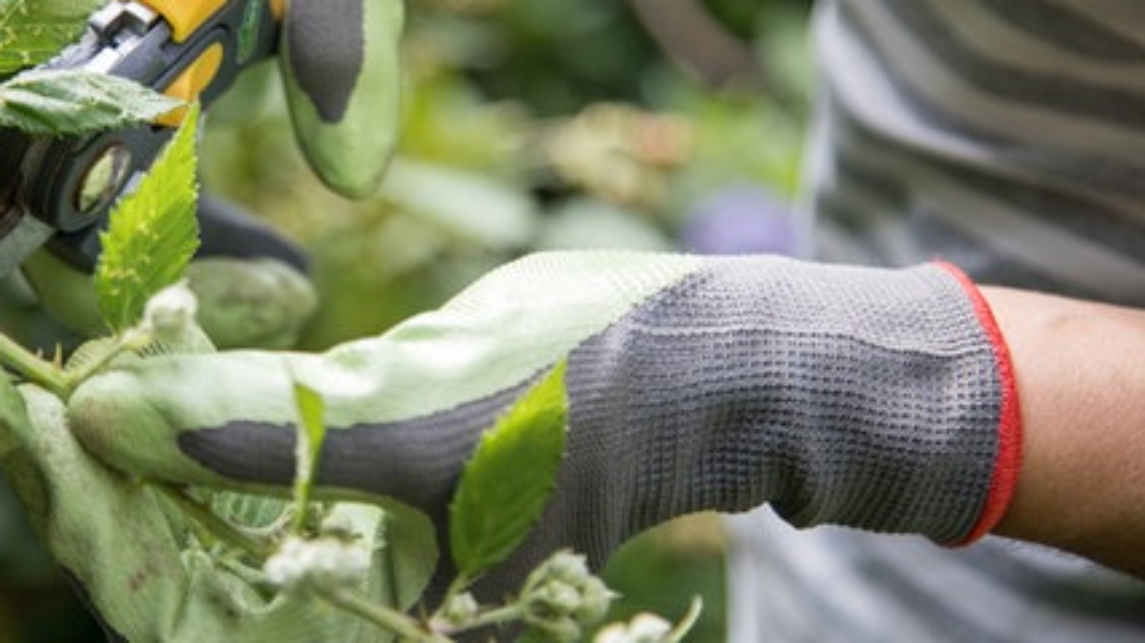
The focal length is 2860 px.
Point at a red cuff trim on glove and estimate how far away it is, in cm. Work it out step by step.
Location: (1006, 419)
Endpoints: (963, 271), (1001, 518)
Size in pixels = √((1001 - 963)² + (518 - 271)²) = 250 px
Physical size ≈ 5.8 cm
Distance from the camera = focal length × physical size / size in pixels = 2860 × 5.8 / 250 = 66.4 cm
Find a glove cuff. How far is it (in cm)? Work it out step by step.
Location: (808, 397)
Endpoints: (572, 387), (1012, 408)
Size in pixels = √((1012 - 572)² + (408 - 387)²) = 441 px
Physical size ≈ 10.1 cm
Distance from the camera = focal length × physical size / size in pixels = 2860 × 10.1 / 441 = 65.5 cm
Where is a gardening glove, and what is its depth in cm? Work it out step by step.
Location: (639, 397)
Endpoints: (68, 413), (1009, 389)
Size in pixels = √((1009 - 68)² + (413 - 389)²) = 941 px
Physical size ≈ 21.3 cm
Distance from the camera = focal length × physical size / size in pixels = 2860 × 21.3 / 941 = 64.7 cm
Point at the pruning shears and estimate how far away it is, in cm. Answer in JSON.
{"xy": [81, 178], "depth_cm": 65.7}
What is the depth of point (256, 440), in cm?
59.6
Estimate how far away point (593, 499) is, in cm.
64.4
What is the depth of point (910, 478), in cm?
66.4
